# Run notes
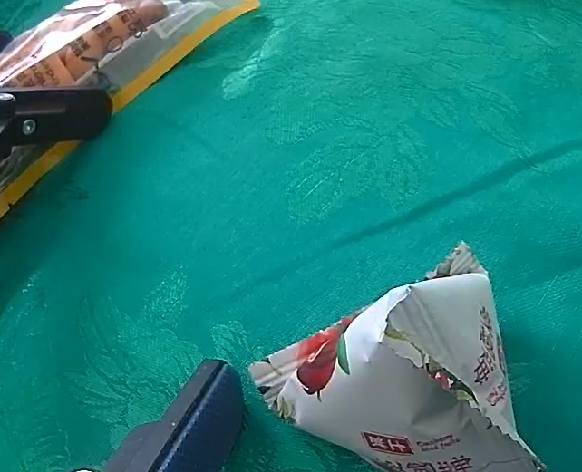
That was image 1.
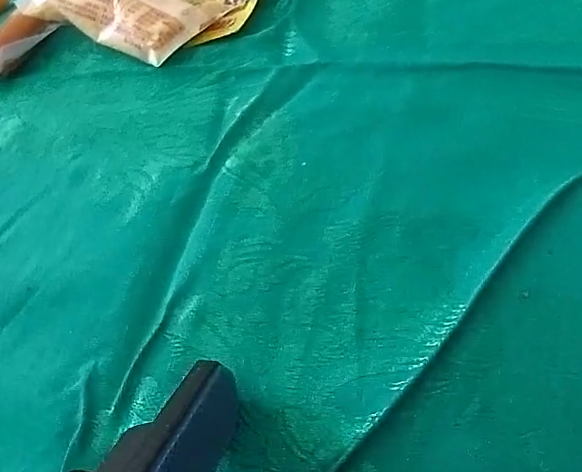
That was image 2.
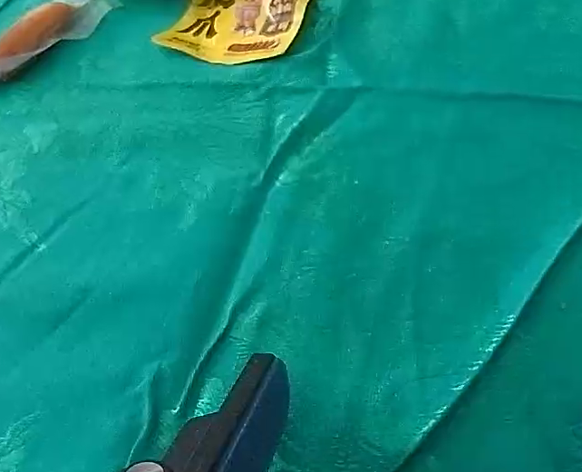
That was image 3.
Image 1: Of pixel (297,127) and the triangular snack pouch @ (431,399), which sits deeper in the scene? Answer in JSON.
{"value": "pixel (297,127)"}
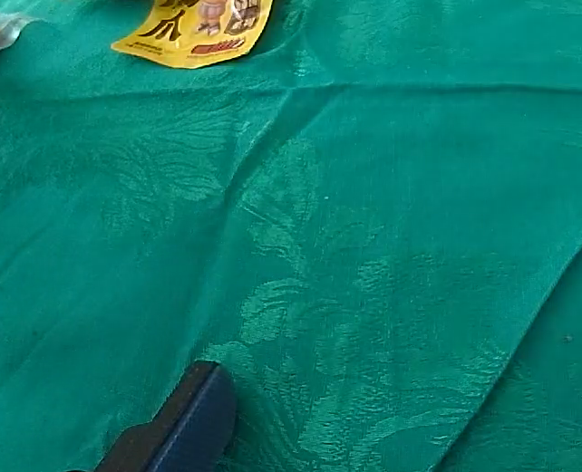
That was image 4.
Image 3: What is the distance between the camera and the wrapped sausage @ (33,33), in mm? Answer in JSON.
{"value_mm": 246}
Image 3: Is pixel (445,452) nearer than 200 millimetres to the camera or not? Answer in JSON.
{"value": true}
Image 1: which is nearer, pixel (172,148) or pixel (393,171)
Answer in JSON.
{"value": "pixel (393,171)"}
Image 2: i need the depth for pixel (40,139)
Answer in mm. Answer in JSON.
{"value_mm": 198}
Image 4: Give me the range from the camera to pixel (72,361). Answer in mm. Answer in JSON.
{"value_mm": 138}
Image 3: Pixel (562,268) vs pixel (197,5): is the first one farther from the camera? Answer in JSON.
{"value": false}
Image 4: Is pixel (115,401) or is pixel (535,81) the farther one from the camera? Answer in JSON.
{"value": "pixel (535,81)"}
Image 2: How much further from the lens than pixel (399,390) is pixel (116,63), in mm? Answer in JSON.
{"value_mm": 100}
